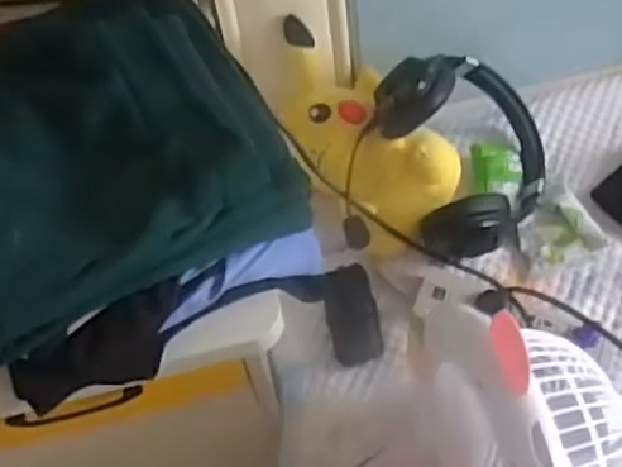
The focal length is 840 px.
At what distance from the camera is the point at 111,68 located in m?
0.730

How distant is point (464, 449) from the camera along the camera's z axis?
2.240 feet

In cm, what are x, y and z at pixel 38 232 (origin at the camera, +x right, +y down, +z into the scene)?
(-21.4, -0.1, 67.8)

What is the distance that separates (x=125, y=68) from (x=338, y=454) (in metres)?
0.436

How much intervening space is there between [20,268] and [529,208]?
0.589 meters

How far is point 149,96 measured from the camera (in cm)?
72.6

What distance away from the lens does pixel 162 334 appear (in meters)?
0.635

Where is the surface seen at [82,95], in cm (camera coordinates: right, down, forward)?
(-19.1, -11.6, 72.2)

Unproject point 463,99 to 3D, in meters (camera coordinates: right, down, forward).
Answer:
(0.202, -0.178, 1.105)

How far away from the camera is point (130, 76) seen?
72.9 cm

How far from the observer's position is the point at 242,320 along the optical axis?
2.196ft

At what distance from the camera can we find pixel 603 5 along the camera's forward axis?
8.077ft

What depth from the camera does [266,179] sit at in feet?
2.271

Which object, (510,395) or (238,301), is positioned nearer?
(510,395)

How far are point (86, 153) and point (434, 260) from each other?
41.6 cm

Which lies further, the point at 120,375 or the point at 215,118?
the point at 215,118

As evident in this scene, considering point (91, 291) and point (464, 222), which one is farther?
point (464, 222)

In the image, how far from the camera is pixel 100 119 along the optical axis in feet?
2.355

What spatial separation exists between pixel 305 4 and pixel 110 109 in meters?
0.295

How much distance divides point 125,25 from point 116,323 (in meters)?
0.273

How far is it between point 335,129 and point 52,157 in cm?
32.6

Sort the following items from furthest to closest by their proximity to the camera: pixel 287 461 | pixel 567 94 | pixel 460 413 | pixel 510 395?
pixel 567 94, pixel 287 461, pixel 460 413, pixel 510 395

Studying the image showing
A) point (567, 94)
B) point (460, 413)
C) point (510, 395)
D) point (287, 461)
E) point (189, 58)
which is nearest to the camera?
point (510, 395)
